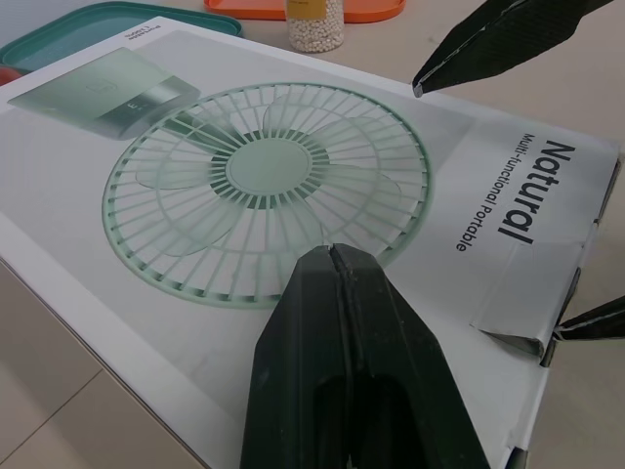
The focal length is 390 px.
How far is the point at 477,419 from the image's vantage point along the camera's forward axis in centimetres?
8.2

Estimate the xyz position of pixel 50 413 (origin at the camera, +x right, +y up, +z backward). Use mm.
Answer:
(-122, -82, -177)

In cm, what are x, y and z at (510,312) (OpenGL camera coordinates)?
(5.0, -1.9, -9.6)

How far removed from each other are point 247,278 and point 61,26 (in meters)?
0.539

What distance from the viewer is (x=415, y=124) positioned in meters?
0.146

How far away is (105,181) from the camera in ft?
0.430

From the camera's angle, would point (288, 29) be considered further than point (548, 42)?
Yes

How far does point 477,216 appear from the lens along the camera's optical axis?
116 millimetres

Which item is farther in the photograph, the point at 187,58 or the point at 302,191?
the point at 187,58

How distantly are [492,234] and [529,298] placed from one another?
0.021m

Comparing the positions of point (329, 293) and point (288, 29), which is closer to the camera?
point (329, 293)

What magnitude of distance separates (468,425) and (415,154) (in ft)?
0.318

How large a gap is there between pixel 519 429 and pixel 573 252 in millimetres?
55

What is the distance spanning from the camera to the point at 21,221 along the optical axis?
12.0 cm

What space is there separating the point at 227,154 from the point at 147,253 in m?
0.048

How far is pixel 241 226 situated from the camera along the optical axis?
0.117 meters

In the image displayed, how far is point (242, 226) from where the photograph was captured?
0.384 ft

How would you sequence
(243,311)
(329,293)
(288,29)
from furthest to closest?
(288,29), (243,311), (329,293)

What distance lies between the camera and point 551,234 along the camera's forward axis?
0.367 feet

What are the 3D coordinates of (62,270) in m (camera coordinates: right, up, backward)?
(-0.071, -0.009, -0.108)

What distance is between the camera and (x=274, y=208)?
12.2 cm

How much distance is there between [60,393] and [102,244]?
11.6cm

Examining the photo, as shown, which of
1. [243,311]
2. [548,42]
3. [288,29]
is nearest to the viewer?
[243,311]
